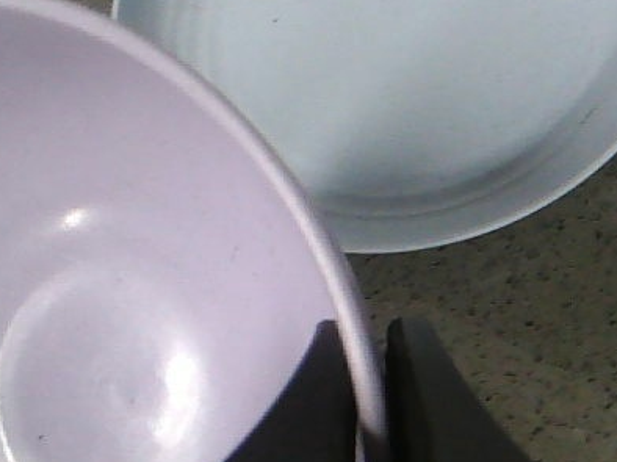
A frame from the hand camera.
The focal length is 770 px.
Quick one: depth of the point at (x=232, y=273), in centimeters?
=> 14.5 cm.
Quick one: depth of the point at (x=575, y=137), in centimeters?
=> 25.8 cm.
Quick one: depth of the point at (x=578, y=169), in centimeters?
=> 24.6 cm.
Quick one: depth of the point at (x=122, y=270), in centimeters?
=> 15.7 cm.
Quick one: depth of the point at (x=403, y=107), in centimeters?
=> 28.6 cm.
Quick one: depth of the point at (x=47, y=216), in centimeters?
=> 15.8 cm.
